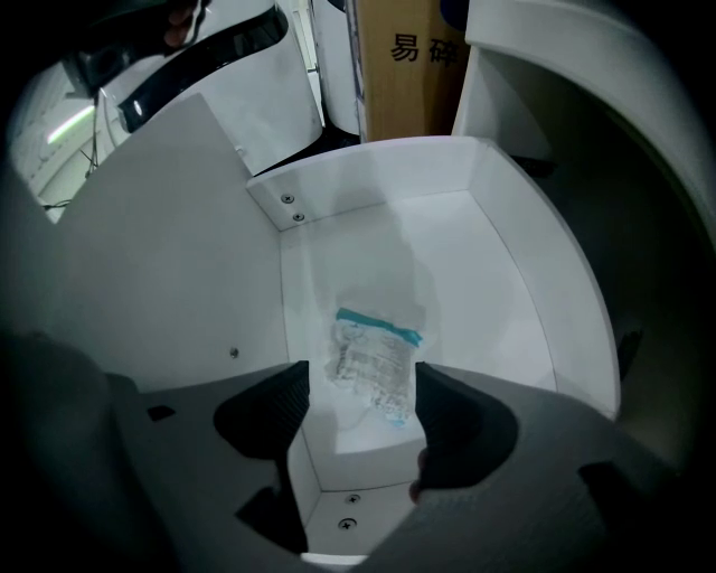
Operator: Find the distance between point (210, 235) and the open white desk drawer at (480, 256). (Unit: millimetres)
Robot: 261
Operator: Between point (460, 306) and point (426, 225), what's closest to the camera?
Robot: point (460, 306)
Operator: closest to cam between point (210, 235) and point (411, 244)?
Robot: point (210, 235)
